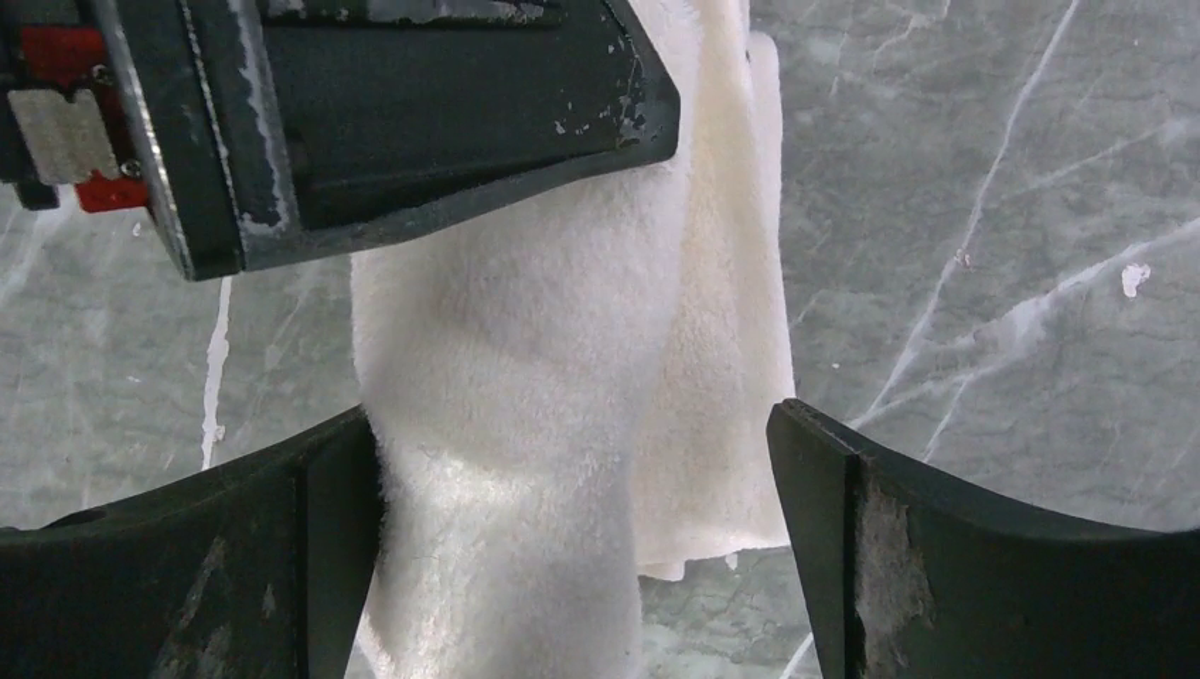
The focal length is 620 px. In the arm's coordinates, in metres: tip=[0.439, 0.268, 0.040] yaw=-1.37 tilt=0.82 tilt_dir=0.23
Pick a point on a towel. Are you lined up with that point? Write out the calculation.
Towel: pixel (572, 314)
Where the gripper would land if lowered straight down: (587, 413)
Error right in the image ~ 0.000 m
Error up in the image ~ 0.025 m
Image right, in the arm's axes = (cos(yaw), sin(yaw)) = (cos(-1.37), sin(-1.37)) = (0.199, -0.980)
Image up, in the arm's axes = (-sin(yaw), cos(yaw)) = (0.980, 0.199)
Move = error right * image right + error up * image up = 0.000 * (0.199, -0.980) + 0.025 * (0.980, 0.199) = (0.025, 0.005) m
Target = tip + move = (0.439, 0.268) + (0.025, 0.005) = (0.464, 0.273) m
Length of the move = sqrt(0.025**2 + 0.005**2) = 0.025 m
Lined up (within 0.02 m)? 0.025 >= 0.02, so no
